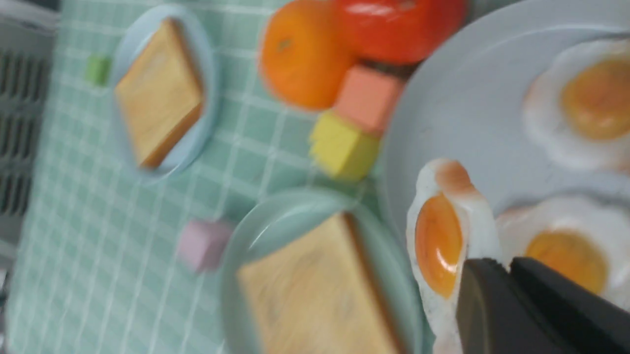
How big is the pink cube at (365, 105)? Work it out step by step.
Physical span ≈ 3.5 cm
Edges: (358, 125), (378, 72)
Span in the image = √((378 - 358)² + (125 - 72)²) = 57 px
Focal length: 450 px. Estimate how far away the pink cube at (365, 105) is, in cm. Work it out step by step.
Depth = focal length · physical span / span in the image = 450 · 3.5 / 57 = 27.6 cm
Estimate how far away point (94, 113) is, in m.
0.596
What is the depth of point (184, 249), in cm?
39.7
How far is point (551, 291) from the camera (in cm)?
9.2
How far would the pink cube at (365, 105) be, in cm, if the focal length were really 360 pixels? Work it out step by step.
Depth = focal length · physical span / span in the image = 360 · 3.5 / 57 = 22.1 cm
